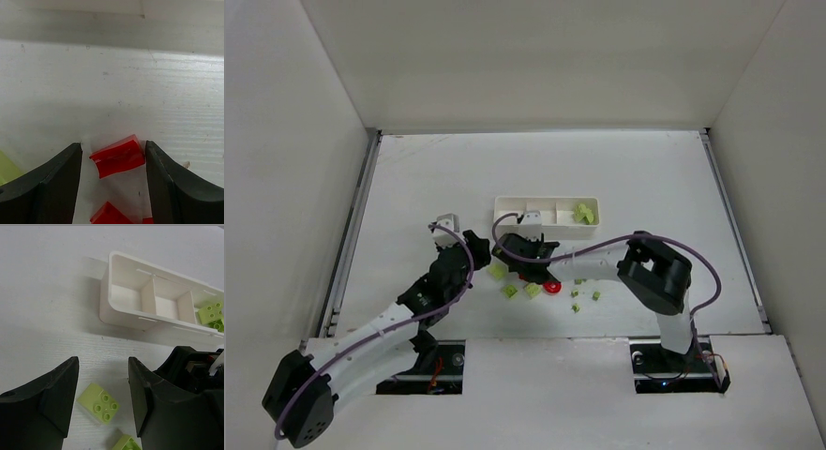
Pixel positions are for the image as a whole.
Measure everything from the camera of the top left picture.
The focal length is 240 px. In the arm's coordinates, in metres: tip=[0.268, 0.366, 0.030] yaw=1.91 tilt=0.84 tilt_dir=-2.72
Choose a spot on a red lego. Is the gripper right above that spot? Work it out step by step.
Red lego: at (117, 156)
Spot straight below the gripper: (112, 147)
Error right in the image ≈ 0.003 m
Error up in the image ≈ -0.005 m
Image right, in the arm's axes = (cos(yaw), sin(yaw)) = (cos(1.91), sin(1.91)) = (-0.333, 0.943)
Image up, in the arm's axes = (-sin(yaw), cos(yaw)) = (-0.943, -0.333)
Move = error right × image right + error up × image up = 0.003 × (-0.333, 0.943) + (-0.005) × (-0.943, -0.333) = (0.004, 0.004) m
Target = tip + move = (0.268, 0.366) + (0.004, 0.004) = (0.272, 0.370) m
Length of the move = √(0.004² + 0.004²) = 0.006 m
Lined up (within 0.02 m)? 0.006 < 0.02, so yes
